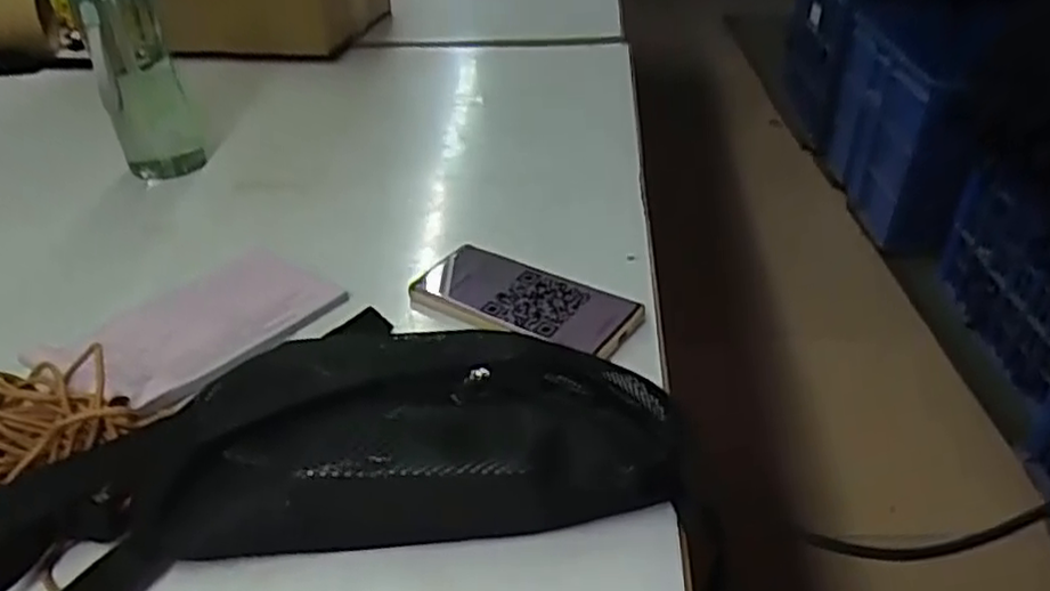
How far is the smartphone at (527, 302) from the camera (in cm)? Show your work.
Edges: (425, 270), (627, 339)
Physical size across the line of sight ≈ 15.8 cm
Size in pixels = √((627 − 425)² + (339 − 270)²) = 213 px
Focal length ≈ 780 px
Distance = focal length × physical size ÷ size in pixels = 780 × 15.8 ÷ 213 = 57.9 cm
